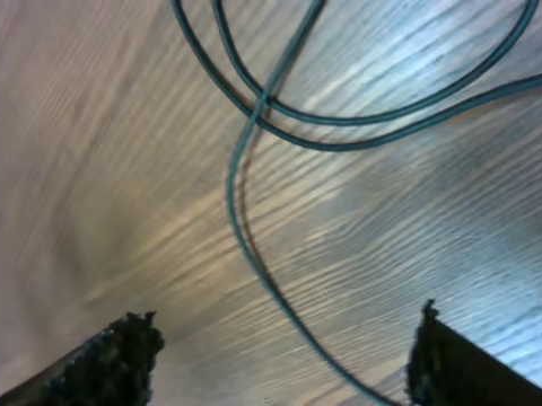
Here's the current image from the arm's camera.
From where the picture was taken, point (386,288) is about 8.8 inches away.
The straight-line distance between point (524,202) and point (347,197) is 3.6 inches.
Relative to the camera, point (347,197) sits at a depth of 8.6 inches.
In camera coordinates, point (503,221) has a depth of 7.3 inches.
